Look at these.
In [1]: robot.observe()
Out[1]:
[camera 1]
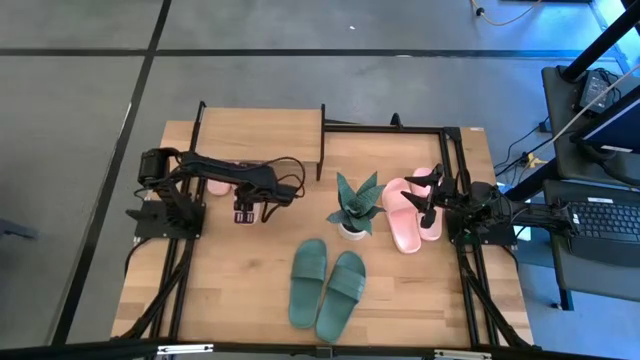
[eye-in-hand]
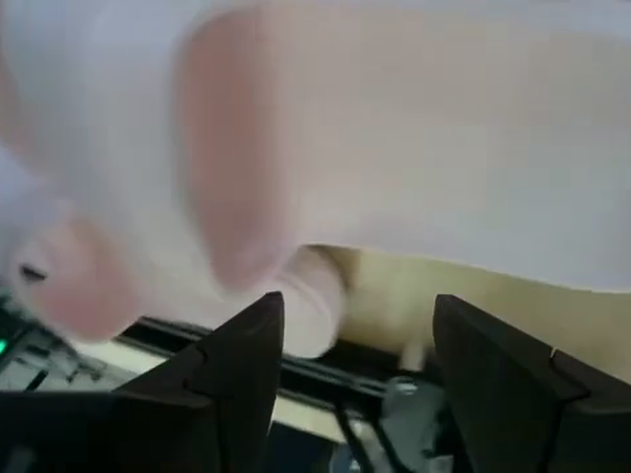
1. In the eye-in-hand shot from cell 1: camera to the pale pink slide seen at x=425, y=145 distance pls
Around 147 mm.
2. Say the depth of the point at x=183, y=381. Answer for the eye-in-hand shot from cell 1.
Around 62 mm.
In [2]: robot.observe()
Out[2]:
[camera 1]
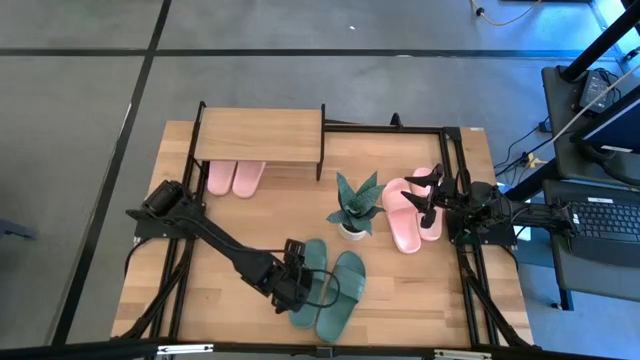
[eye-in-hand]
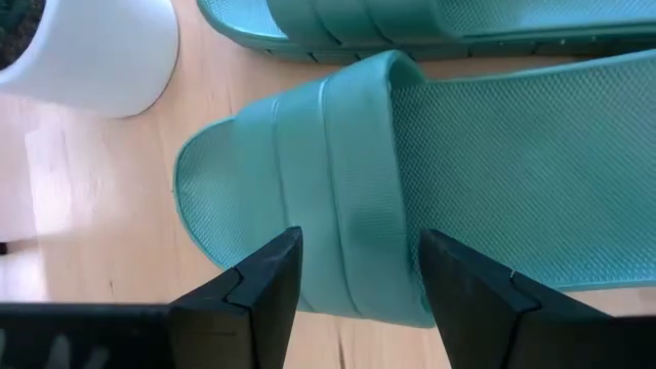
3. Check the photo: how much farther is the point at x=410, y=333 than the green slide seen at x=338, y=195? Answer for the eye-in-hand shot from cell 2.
Around 45 mm.
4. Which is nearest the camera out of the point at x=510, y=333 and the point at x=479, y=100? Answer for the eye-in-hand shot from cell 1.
The point at x=510, y=333.
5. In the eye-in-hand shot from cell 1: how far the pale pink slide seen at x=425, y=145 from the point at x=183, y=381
Around 115 mm.
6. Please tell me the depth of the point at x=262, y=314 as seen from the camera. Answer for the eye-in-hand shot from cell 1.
Around 89 mm.
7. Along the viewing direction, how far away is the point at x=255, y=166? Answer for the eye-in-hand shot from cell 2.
Around 139 mm.
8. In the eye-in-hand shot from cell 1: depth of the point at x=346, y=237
Around 187 mm.
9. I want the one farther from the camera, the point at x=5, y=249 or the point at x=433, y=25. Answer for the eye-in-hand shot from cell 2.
The point at x=5, y=249.
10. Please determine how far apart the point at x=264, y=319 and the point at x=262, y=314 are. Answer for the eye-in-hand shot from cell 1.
Around 3 mm.
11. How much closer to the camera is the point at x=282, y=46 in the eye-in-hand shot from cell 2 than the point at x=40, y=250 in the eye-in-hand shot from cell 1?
30 mm.
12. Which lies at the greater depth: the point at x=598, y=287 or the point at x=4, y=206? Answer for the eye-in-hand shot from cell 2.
The point at x=4, y=206.
